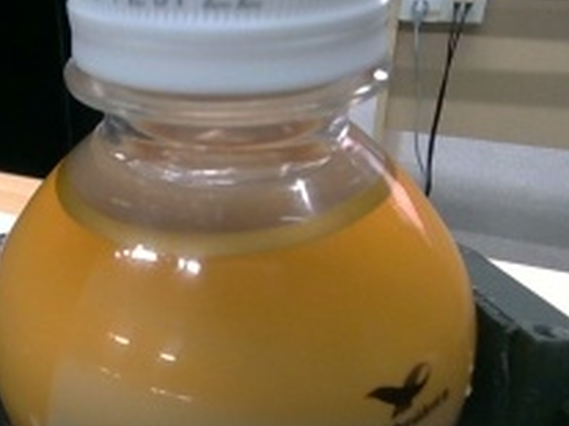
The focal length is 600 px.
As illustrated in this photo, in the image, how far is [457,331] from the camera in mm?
79

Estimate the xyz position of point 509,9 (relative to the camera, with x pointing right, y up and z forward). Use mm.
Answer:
(455, 419, 1376)

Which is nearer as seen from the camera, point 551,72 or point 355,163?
point 355,163

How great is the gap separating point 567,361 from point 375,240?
1.19 inches

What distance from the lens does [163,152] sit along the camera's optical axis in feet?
0.22

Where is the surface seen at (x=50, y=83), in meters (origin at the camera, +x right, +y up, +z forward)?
(-0.547, 0.306, 1.349)

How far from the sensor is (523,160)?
2233 mm

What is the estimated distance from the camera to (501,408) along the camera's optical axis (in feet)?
0.28

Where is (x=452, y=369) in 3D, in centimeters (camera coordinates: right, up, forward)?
(2.0, -1.9, 7.7)

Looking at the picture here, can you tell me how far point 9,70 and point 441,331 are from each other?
149.5 centimetres

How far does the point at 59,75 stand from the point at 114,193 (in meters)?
1.39

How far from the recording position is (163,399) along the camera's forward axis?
62 millimetres

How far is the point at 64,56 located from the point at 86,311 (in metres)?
1.38

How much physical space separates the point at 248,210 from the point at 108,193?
0.02 metres

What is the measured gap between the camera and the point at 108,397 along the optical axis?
6.3cm

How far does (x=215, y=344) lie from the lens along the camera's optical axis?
0.06 m

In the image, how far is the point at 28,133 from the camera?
4.703 ft

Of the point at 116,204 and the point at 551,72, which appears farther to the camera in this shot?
the point at 551,72

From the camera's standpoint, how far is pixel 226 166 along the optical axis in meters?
0.07

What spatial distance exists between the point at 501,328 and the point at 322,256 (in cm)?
3.1

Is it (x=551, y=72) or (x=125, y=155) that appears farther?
(x=551, y=72)
